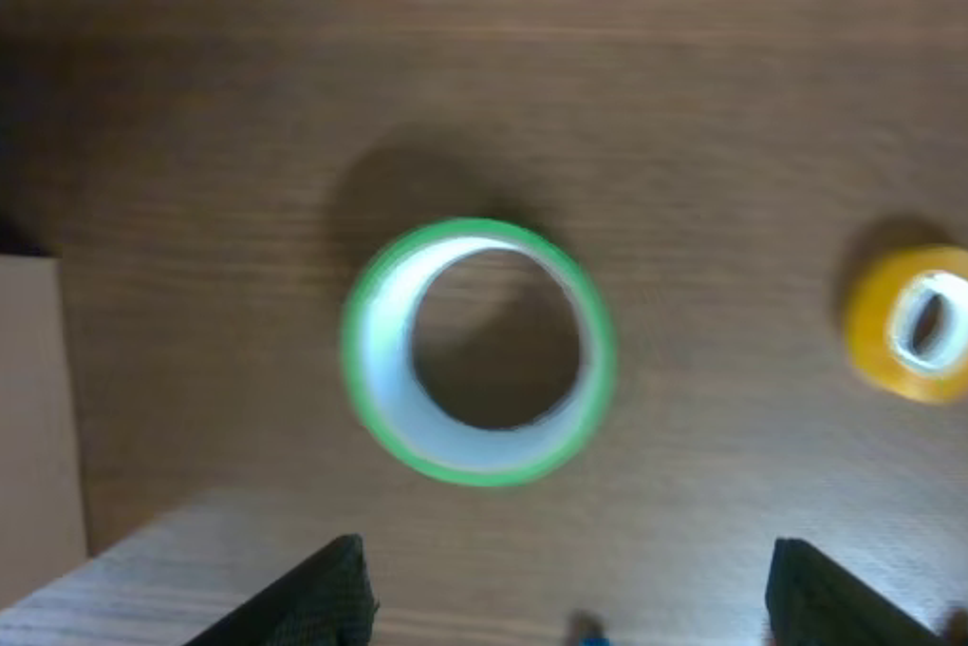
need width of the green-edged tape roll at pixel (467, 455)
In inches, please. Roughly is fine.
4 inches.
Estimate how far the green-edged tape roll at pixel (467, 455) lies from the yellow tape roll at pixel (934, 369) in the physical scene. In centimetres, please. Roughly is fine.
18 centimetres.
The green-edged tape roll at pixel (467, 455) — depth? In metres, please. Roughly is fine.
0.22 metres.
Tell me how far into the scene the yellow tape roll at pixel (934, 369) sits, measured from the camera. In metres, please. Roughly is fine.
0.23 metres.
